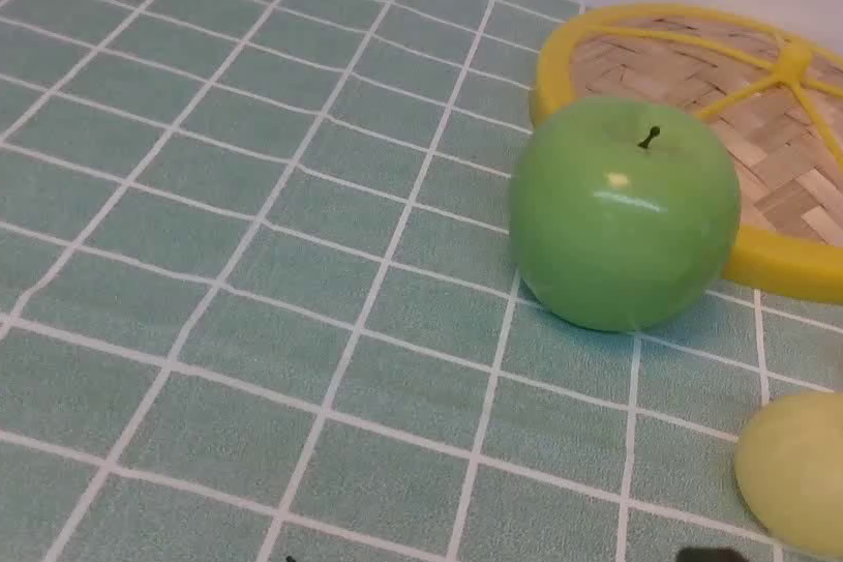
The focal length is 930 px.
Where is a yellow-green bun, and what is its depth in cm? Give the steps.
Position in the image: (828, 456)
Edges: (831, 393), (831, 556)
Size in pixels = 556 − 393 = 163 px
Real size ≈ 4.8 cm
Distance = focal length × real size / size in pixels = 930 × 4.8 / 163 = 27.4 cm
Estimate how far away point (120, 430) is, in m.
0.26
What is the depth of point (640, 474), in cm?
29.4
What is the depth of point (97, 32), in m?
0.40
